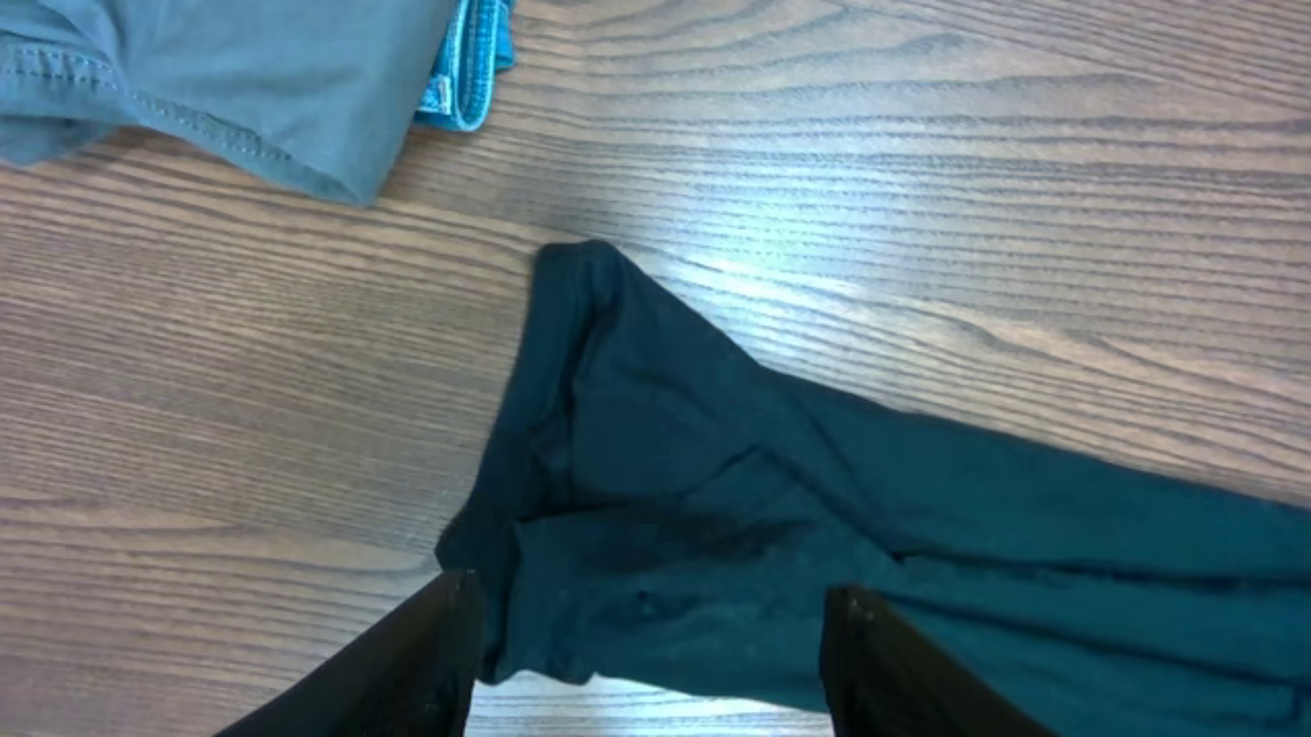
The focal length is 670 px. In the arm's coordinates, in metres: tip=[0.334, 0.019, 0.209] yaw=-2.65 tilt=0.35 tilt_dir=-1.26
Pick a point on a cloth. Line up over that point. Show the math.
Cloth: at (703, 488)
Spot straight below the gripper: (625, 392)
Error right in the picture ~ 0.036 m
Error up in the picture ~ -0.045 m
Picture right, in the arm's axes = (cos(yaw), sin(yaw)) = (cos(-2.65), sin(-2.65)) = (-0.882, -0.472)
Picture up, in the arm's axes = (-sin(yaw), cos(yaw)) = (0.472, -0.882)
Move = error right * picture right + error up * picture up = 0.036 * (-0.882, -0.472) + (-0.045) * (0.472, -0.882) = (-0.053, 0.023) m
New position = tip + move = (0.334, 0.019) + (-0.053, 0.023) = (0.281, 0.042) m
Distance to move = sqrt((-0.053)**2 + 0.023**2) = 0.058 m
Lined up before the move (within 0.02 m)? 0.058 >= 0.02, so no
